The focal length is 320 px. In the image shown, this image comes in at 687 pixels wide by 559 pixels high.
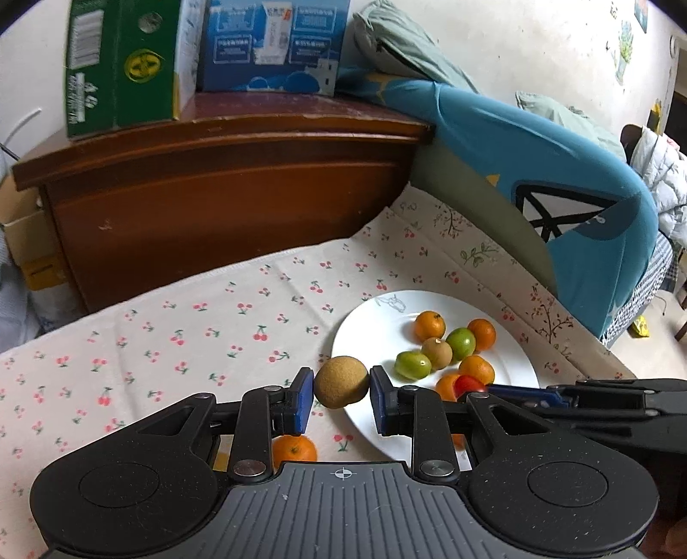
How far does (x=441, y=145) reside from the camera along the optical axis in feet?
1.216

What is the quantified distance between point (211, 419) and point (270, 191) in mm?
303

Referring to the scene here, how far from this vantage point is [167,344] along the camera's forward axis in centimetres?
25.4

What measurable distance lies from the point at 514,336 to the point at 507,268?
0.248 feet

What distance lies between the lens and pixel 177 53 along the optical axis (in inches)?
7.48

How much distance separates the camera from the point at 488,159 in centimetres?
31.0

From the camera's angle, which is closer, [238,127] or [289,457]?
[289,457]

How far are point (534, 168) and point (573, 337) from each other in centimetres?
17.6

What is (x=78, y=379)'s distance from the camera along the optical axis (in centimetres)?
20.3

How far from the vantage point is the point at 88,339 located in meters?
0.233

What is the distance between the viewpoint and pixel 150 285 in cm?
34.0

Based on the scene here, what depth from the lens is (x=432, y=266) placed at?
1.226 feet

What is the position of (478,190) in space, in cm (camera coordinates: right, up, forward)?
(15.5, 12.3, 33.5)

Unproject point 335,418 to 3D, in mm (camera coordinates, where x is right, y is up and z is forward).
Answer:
(-7, -95, 238)

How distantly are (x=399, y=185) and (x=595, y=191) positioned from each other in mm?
268

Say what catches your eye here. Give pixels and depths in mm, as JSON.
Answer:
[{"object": "brown fruit", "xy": [341, 382], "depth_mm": 141}]

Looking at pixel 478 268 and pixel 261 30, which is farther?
pixel 261 30

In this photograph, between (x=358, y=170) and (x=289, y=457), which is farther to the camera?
(x=358, y=170)
